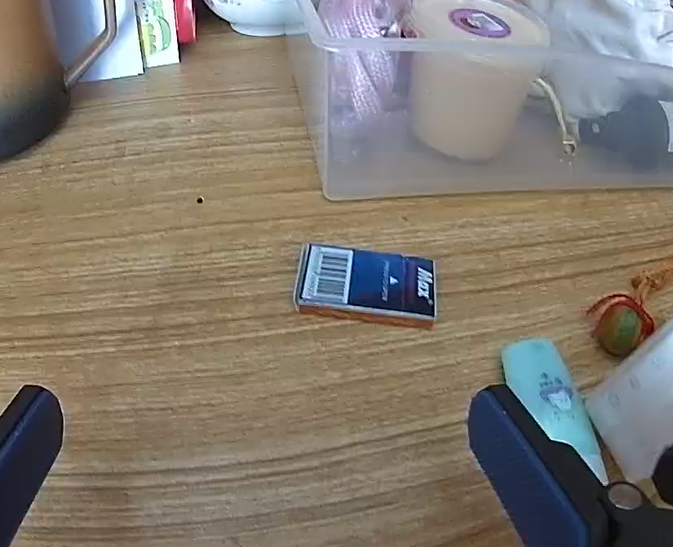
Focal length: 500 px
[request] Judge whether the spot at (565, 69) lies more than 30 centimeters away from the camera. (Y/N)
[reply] N
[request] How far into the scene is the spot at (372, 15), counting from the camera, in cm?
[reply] 19.1
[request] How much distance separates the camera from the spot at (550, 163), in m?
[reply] 0.211
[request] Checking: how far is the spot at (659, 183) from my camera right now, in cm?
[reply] 23.6
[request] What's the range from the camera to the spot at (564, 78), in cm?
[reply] 17.2
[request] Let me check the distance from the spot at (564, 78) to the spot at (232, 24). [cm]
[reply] 23.2
